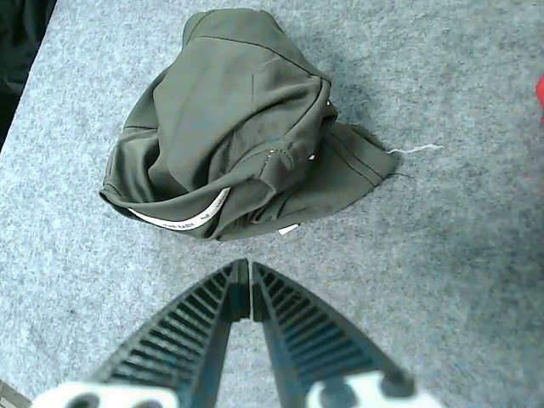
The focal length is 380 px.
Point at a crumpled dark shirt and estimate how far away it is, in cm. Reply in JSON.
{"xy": [230, 127], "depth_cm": 19.4}
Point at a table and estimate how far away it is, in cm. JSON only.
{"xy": [459, 256], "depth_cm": 21.2}
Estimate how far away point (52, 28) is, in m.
0.40
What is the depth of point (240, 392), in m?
0.24
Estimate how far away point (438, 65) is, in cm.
23.7
